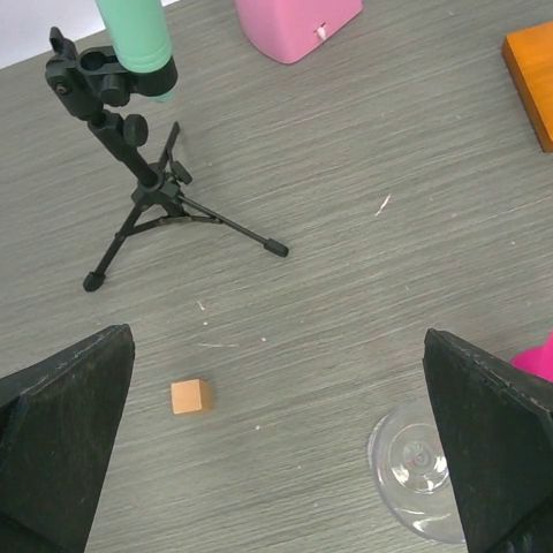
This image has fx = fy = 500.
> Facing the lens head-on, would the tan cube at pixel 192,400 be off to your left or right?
right
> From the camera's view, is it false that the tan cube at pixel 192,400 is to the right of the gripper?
yes
